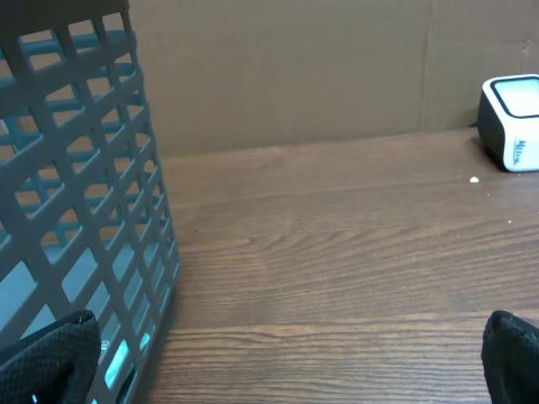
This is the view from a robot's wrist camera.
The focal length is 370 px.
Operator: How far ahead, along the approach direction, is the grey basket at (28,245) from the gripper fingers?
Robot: ~4.1 cm
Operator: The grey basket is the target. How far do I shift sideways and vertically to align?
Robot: left: 9.3 cm / up: 0.0 cm
